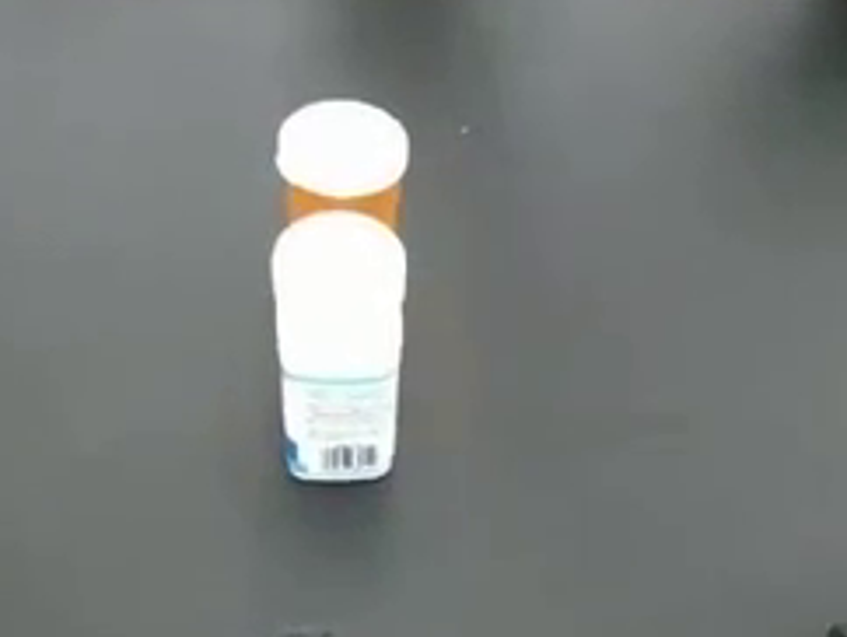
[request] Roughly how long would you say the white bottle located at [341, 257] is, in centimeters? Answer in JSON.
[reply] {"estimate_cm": 9.2}
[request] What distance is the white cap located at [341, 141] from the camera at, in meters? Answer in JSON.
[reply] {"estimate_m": 0.401}
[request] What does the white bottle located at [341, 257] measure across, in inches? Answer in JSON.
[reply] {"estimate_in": 1.5}
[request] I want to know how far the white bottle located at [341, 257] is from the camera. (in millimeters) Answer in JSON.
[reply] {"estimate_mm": 338}
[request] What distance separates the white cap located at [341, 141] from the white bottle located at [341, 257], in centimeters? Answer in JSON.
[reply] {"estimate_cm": 8.3}
